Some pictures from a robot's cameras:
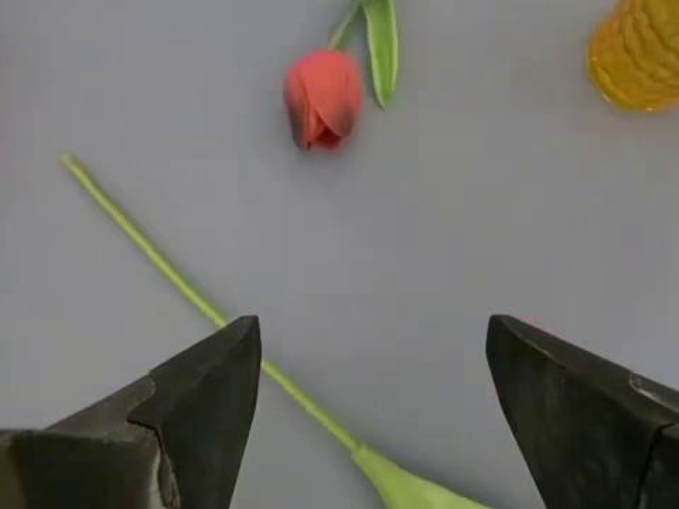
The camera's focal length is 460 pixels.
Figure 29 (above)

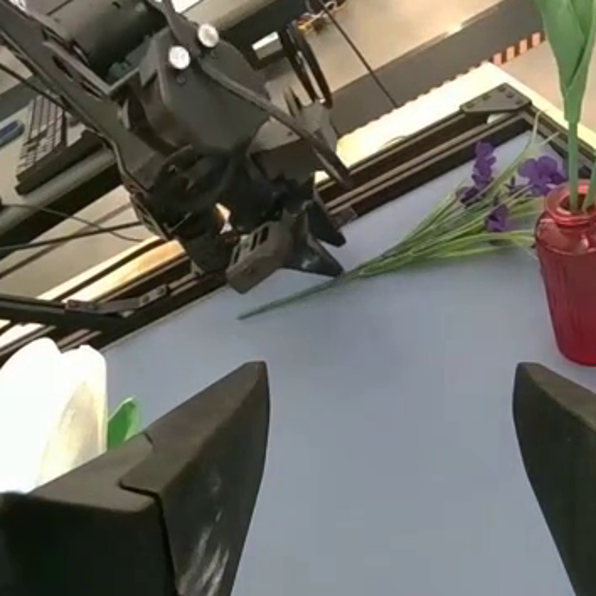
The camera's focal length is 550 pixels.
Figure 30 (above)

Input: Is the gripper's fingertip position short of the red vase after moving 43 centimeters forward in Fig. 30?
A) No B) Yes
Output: A)
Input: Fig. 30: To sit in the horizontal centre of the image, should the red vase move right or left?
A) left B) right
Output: A)
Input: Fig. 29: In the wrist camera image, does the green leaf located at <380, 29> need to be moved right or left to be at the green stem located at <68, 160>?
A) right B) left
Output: B)
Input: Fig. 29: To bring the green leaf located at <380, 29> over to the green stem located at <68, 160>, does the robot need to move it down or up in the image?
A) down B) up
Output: A)
